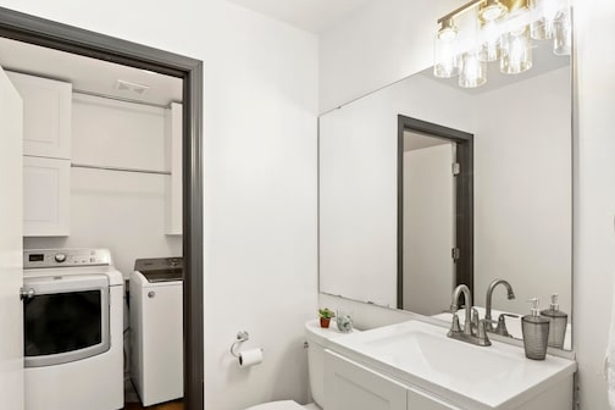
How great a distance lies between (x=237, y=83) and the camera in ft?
6.46

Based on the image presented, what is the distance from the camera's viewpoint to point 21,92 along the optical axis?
2.58 m

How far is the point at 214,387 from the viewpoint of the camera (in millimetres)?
1801

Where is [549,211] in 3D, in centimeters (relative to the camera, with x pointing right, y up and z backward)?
(80, -2, -122)

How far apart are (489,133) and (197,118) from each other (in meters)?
1.30

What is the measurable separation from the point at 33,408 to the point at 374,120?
257cm

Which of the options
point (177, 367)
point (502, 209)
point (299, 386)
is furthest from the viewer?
point (177, 367)

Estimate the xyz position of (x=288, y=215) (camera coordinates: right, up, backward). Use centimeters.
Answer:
(-11, -6, -211)

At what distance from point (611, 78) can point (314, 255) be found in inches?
61.2

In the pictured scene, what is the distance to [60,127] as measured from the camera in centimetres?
267

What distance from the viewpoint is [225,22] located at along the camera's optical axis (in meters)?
1.94

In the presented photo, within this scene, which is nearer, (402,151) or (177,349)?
(402,151)

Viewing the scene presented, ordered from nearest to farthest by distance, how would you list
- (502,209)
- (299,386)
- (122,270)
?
(502,209), (299,386), (122,270)

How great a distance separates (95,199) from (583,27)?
3.27 m

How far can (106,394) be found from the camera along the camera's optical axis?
2.41 meters

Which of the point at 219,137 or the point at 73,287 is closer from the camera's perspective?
the point at 219,137

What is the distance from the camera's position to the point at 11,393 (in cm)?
178

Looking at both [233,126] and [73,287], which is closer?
[233,126]

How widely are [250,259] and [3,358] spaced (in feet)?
3.84

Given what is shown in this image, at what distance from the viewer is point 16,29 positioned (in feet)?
4.80

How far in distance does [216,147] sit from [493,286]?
4.56 feet

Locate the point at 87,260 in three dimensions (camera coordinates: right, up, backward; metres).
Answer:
(-1.64, -0.42, -2.77)

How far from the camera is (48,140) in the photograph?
8.61 feet
